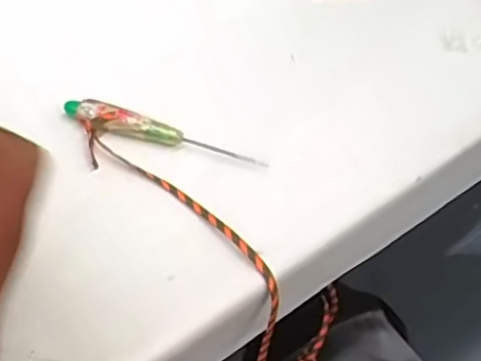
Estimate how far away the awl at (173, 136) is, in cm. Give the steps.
Endpoints: (64, 105), (266, 164)
Real span ≈ 11.8 cm
Span in the image = √((266 − 64)² + (164 − 105)²) = 210 px
Focal length ≈ 640 px
Depth = focal length × real span ÷ span in the image = 640 × 11.8 ÷ 210 = 36.0 cm
